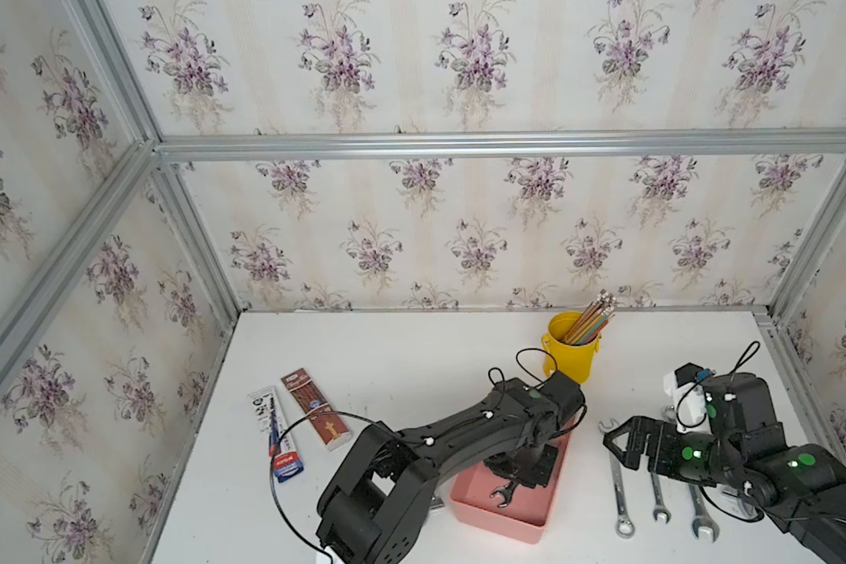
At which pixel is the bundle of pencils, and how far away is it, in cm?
(597, 310), 101.0 cm
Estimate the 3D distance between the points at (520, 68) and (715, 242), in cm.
53.1
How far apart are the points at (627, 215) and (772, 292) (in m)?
0.396
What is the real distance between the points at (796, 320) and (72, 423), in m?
1.323
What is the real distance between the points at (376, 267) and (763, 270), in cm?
81.0
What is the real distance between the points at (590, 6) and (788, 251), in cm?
63.5
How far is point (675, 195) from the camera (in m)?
1.081
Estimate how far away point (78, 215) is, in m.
0.801
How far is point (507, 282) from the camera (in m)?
1.219
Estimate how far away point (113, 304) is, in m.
0.890
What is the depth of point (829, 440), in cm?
108.3
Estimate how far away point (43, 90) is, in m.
0.745
